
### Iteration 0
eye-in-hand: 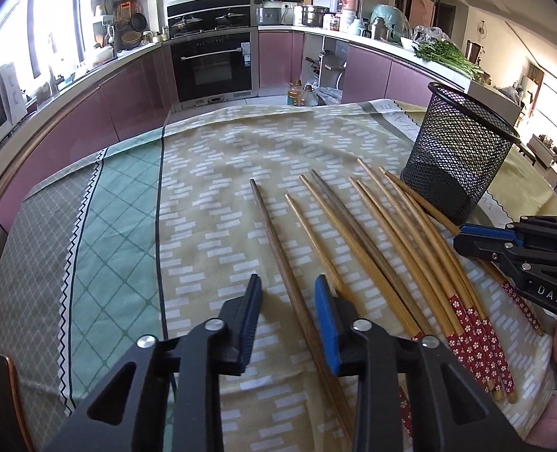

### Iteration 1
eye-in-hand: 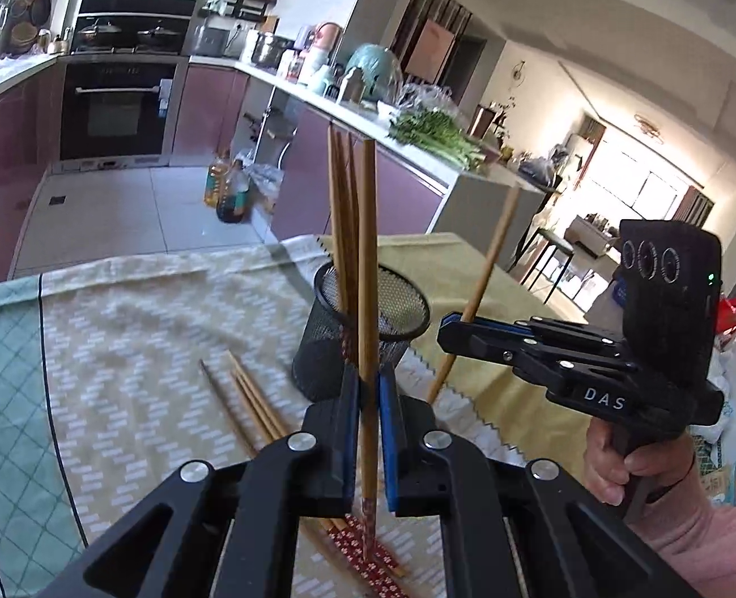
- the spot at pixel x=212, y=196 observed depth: 177 centimeters
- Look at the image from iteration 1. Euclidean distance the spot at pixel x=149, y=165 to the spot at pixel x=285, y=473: 254 centimeters
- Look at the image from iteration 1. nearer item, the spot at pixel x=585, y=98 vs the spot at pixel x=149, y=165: The spot at pixel x=149, y=165
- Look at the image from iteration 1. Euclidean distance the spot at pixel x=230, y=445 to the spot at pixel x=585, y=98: 739 centimeters
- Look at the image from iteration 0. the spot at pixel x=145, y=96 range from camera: 121 centimeters
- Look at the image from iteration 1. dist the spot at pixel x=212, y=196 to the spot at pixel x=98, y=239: 70 centimeters
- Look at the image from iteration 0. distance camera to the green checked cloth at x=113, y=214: 16 centimeters
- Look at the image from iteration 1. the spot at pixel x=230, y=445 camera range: 22 centimeters
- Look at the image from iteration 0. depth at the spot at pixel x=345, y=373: 6 centimeters
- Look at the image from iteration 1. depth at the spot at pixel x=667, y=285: 14 centimeters
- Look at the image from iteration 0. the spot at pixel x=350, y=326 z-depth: 8 centimeters
